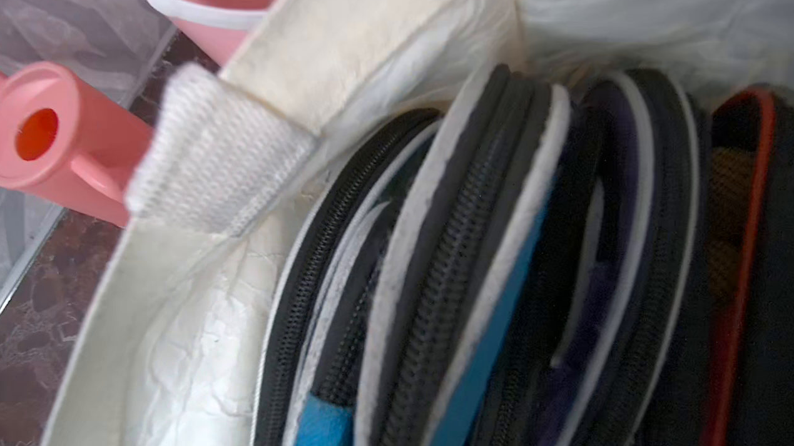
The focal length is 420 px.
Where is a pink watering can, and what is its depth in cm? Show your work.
Location: (64, 146)
Edge pixels: (16, 189), (57, 64)
Apparent size = √((57 − 16)² + (189 − 64)²) = 132 px
Physical size ≈ 9.1 cm
Distance from the camera = focal length × physical size / apparent size = 420 × 9.1 / 132 = 29.0 cm
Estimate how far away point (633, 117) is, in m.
0.134
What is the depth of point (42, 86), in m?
0.314
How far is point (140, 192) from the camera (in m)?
0.099
